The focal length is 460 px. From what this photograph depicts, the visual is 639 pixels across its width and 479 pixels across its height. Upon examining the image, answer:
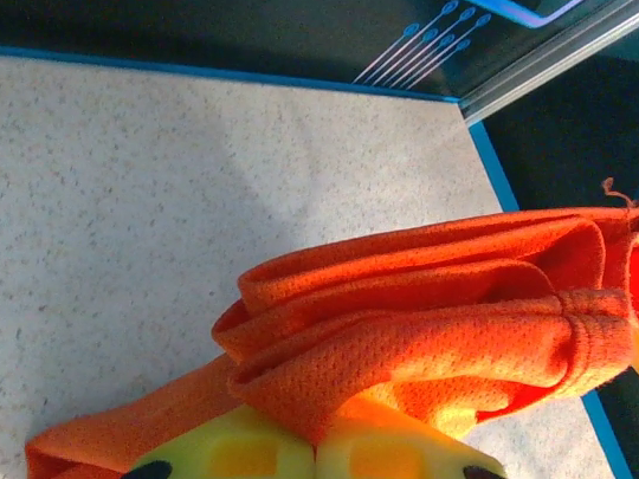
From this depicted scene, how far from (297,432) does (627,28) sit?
0.720 meters

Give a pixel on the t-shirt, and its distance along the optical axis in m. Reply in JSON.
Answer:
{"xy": [439, 318], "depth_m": 0.077}

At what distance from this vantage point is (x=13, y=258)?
260 millimetres

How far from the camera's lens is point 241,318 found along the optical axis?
0.084m

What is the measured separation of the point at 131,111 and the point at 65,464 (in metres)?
0.240

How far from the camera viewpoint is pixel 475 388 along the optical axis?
8.5 centimetres

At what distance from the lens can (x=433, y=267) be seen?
87 millimetres

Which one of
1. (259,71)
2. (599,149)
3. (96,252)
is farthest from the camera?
(599,149)

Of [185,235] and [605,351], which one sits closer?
[605,351]

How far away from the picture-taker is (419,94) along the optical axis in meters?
0.653

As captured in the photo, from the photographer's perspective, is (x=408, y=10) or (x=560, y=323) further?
(x=408, y=10)

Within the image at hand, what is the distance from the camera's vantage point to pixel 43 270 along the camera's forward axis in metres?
0.268

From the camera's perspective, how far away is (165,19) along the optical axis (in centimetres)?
34.5

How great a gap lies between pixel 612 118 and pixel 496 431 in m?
0.446

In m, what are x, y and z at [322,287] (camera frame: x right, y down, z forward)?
(0.000, 0.009, 0.082)

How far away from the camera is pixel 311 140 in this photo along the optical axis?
1.514 ft

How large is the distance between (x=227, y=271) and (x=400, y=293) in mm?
278

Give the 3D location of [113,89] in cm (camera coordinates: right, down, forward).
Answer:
(-15.3, -11.2, 33.8)
